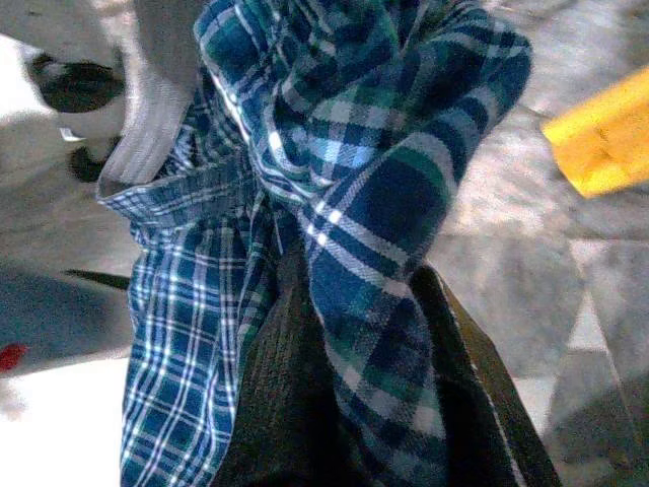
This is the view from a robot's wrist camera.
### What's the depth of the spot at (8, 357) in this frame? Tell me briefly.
Looks like 229 mm.

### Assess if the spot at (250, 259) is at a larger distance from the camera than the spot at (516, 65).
Yes

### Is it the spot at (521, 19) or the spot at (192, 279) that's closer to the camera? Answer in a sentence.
I'd say the spot at (192, 279).

